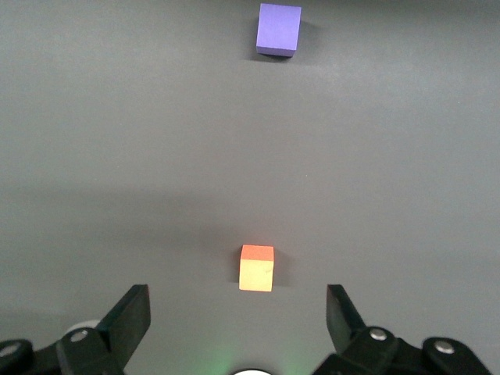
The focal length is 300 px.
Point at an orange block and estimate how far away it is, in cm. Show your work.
Position in the image: (258, 258)
Edge pixels: (255, 290), (258, 245)
Size in pixels = sqrt((258 - 255)^2 + (290 - 245)^2) = 45 px
Actual size ≈ 8.2 cm
Distance from the camera = focal length * actual size / size in pixels = 300 * 8.2 / 45 = 54.7 cm
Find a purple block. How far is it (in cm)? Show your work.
Position in the image: (278, 19)
Edge pixels: (258, 27), (297, 32)
Size in pixels = sqrt((297 - 258)^2 + (32 - 27)^2) = 39 px
Actual size ≈ 5.9 cm
Distance from the camera = focal length * actual size / size in pixels = 300 * 5.9 / 39 = 45.4 cm
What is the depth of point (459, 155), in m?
0.534
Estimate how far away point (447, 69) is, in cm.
50.2
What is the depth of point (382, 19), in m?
0.489
